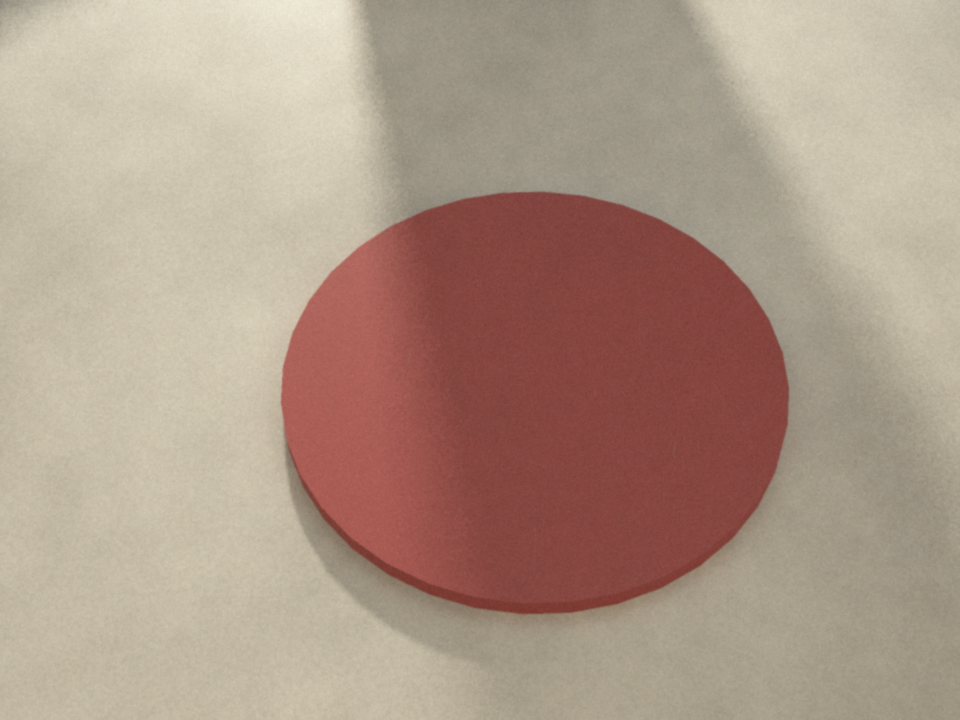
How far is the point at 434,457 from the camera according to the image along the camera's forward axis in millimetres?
284

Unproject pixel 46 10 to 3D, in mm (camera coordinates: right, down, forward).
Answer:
(-101, -81, 364)

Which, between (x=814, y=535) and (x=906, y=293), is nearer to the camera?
(x=814, y=535)

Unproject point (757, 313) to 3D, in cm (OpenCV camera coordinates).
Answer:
(5.4, -0.9, 30.3)

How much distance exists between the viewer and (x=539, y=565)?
0.27m

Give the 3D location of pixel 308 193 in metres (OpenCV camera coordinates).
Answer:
(-0.036, -0.035, 0.329)

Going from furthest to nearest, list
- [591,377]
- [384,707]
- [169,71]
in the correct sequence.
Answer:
[169,71], [591,377], [384,707]

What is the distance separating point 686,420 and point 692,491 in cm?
1.5

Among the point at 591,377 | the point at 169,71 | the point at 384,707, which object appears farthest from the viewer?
the point at 169,71

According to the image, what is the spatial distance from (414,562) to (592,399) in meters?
0.05

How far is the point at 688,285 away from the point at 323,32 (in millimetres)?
111

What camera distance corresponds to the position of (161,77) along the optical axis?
0.35 meters

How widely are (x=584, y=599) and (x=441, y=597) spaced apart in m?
0.03

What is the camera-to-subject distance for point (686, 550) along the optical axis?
0.27 meters

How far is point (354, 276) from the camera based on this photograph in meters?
0.31

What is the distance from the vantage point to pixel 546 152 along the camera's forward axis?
1.100ft

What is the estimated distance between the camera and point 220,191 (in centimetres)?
32.9

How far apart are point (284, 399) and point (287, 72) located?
9.3 cm

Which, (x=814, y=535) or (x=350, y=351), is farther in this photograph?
(x=350, y=351)

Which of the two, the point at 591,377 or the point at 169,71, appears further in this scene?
the point at 169,71

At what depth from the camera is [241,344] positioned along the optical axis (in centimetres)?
30.5

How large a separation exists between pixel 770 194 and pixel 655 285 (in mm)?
38

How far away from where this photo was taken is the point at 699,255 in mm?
312
